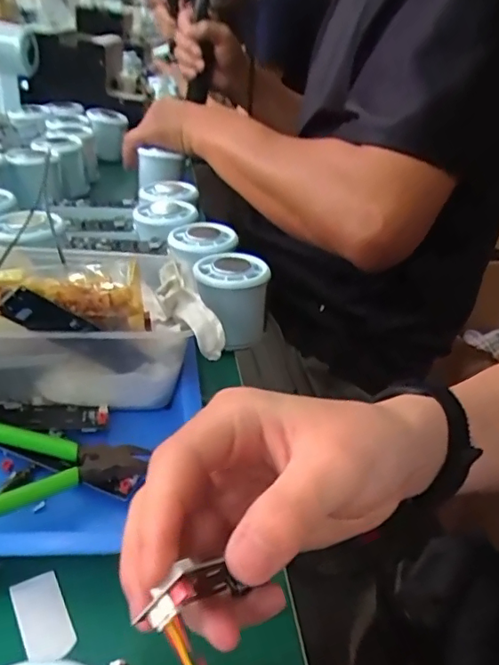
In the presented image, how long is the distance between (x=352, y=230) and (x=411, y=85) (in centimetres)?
13.6

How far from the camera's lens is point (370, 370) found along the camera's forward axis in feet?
2.23

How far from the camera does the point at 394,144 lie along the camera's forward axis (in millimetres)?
470

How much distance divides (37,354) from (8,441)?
0.05 metres

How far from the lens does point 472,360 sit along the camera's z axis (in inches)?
42.49

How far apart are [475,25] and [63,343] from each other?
43.6 cm

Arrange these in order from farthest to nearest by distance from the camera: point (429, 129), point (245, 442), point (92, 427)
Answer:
point (429, 129)
point (92, 427)
point (245, 442)

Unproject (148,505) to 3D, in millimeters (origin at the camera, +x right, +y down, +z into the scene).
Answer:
(-33, 55, 170)

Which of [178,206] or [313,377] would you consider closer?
[178,206]

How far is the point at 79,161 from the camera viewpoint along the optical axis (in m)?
0.63

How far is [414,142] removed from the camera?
0.47 m

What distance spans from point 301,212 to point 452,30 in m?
0.20

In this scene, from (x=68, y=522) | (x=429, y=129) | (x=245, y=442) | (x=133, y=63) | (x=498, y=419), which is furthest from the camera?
(x=133, y=63)

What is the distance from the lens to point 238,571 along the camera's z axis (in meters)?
0.16

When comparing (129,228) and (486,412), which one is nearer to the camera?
(486,412)

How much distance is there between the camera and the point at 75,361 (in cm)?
30.5

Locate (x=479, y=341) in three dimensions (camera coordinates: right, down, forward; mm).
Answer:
(571, 23, 1332)

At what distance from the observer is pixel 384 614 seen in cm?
33.7

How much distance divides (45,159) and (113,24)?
2334 millimetres

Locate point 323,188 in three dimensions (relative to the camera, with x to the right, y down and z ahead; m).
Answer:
(0.066, -0.128, 0.484)

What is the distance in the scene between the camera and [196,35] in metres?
0.83

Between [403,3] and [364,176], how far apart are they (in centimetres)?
16.6

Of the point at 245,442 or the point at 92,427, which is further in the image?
the point at 92,427
